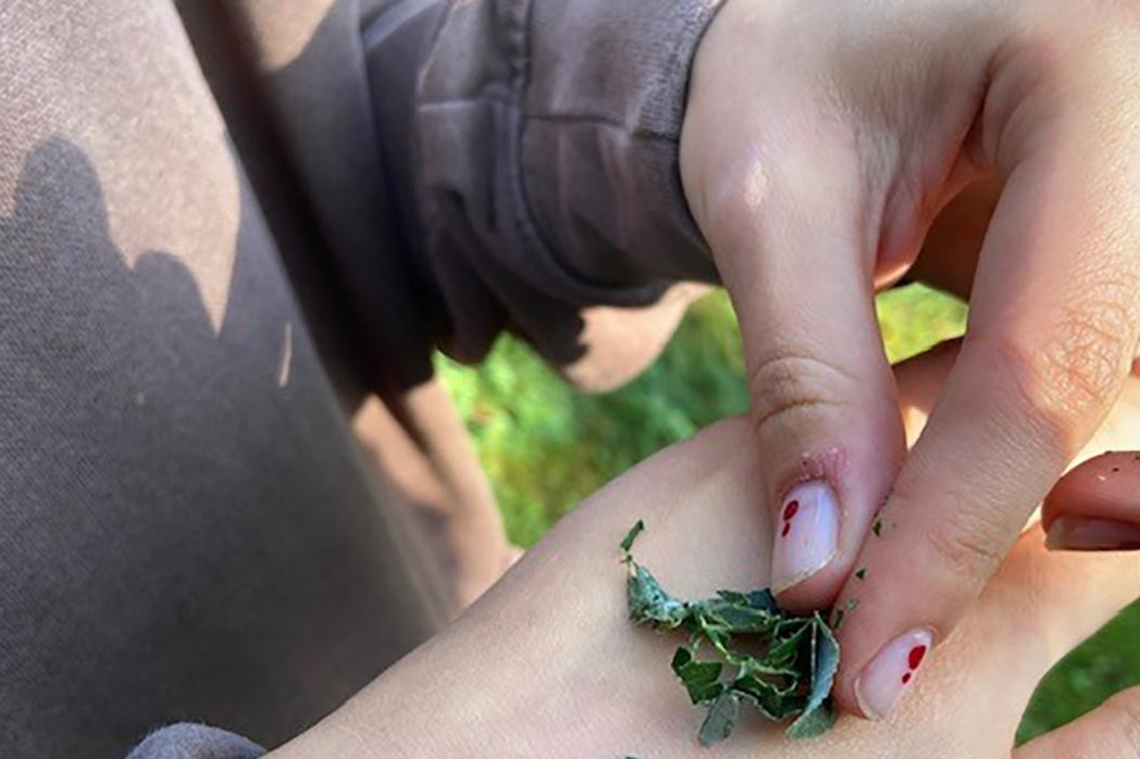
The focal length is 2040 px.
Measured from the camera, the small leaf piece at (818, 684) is 24.0 cm away.
